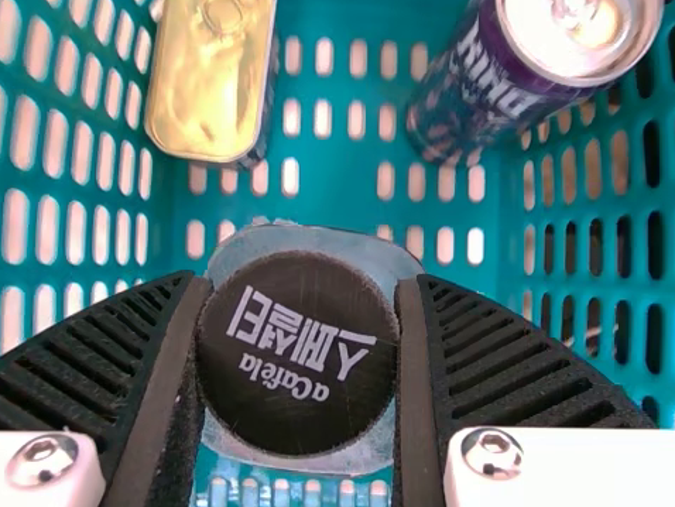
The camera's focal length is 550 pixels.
Can you tell me whether the spot at (349, 67) or the dark cap at pixel (297, 353) is closer to the camera? Use a full sentence. -> Depth-wise, of the spot at (349, 67) and the dark cap at pixel (297, 353), the nearer is the dark cap at pixel (297, 353).
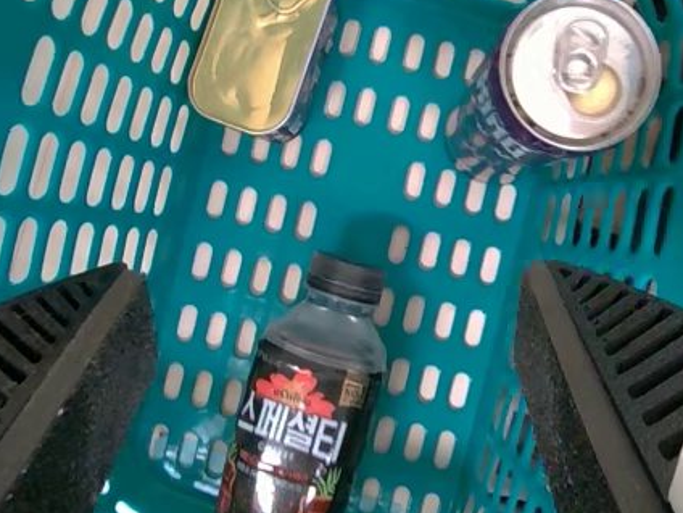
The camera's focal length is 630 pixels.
Can you tell me whether the drink can at pixel (577, 71) or the dark-capped bottle at pixel (293, 454) is closer to the camera? Use a full sentence. -> Depth-wise, of the drink can at pixel (577, 71) and the dark-capped bottle at pixel (293, 454), the nearer is the drink can.
